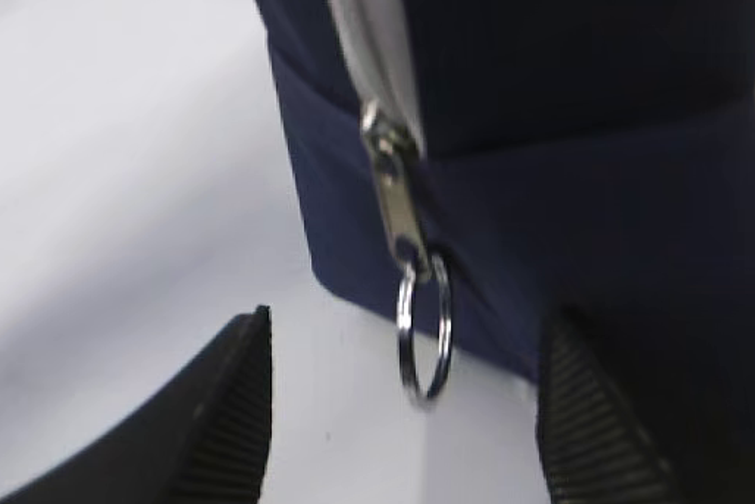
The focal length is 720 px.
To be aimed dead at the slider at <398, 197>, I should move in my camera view up.
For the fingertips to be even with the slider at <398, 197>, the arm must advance 0.017m.
